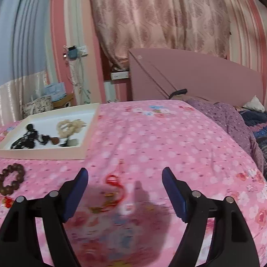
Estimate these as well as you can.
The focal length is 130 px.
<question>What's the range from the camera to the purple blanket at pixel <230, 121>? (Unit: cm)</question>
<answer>~64.0 cm</answer>
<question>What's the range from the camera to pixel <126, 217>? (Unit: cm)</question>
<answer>~13.5 cm</answer>
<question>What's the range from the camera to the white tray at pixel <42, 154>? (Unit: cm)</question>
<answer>~22.0 cm</answer>
